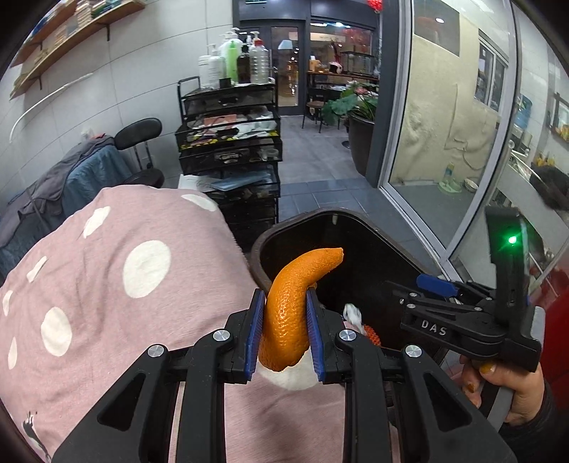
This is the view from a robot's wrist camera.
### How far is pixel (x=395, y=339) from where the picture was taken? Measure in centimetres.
In camera coordinates, pixel (x=395, y=339) has a depth of 35.9 cm.

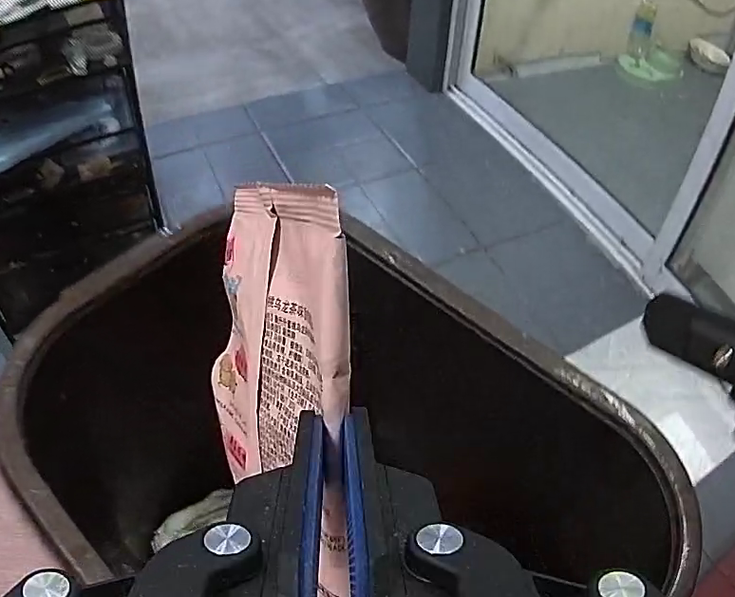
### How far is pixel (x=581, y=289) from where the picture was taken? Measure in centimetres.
In camera coordinates, pixel (x=581, y=289) has a depth of 114.1 cm.

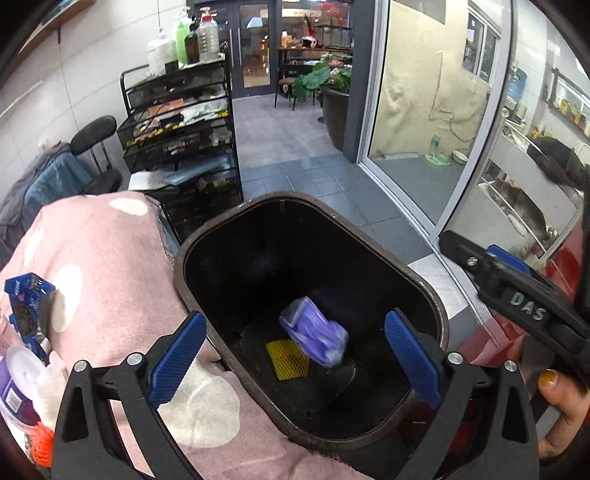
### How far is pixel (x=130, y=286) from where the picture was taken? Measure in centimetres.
In camera coordinates, pixel (x=130, y=286) has a depth of 16.2 cm.

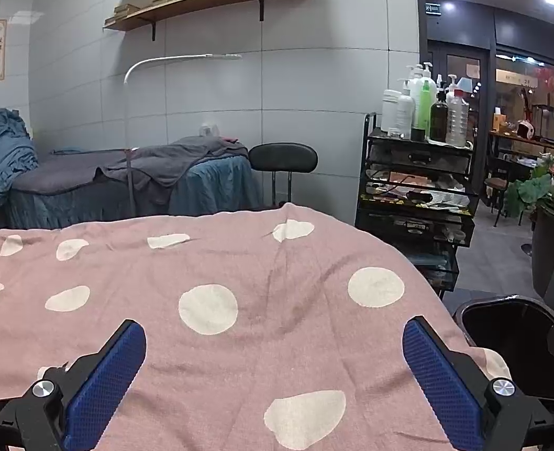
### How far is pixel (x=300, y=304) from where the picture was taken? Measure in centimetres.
In camera coordinates, pixel (x=300, y=304) has a depth of 35.3 cm.

